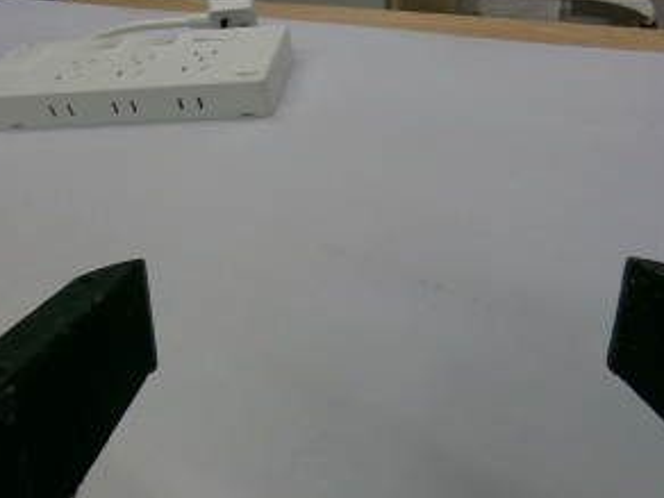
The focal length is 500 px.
Input: The spot at pixel column 483, row 305 and the spot at pixel column 114, row 196: which one is nearer to the camera? Reply in plain English.
Output: The nearer one is the spot at pixel column 483, row 305.
Input: Tell me how far it is between the spot at pixel column 483, row 305 and the spot at pixel column 92, row 146. A rough figure will do. Reply in plain English.
Output: I'd say 25 cm.
Input: What is the depth value of the spot at pixel column 92, row 146? A rough figure will do. Reply in plain English.
Output: Approximately 30 cm.
Input: Camera distance of the spot at pixel column 14, row 287? A rough figure will do. Reply in plain English.
Output: Looks like 21 cm.
Input: Report the depth value at the spot at pixel column 642, row 294. A rough figure will do. Reply in plain English.
Output: It's about 9 cm away.
Input: What's the camera's distance to the spot at pixel column 324, row 208? A rough figure will do. Reply in plain English.
Output: 23 cm or so.
Input: From this vantage point, how far off is the spot at pixel column 208, row 226? A rough figure will do. Reply in plain English.
Output: Its depth is about 23 cm.
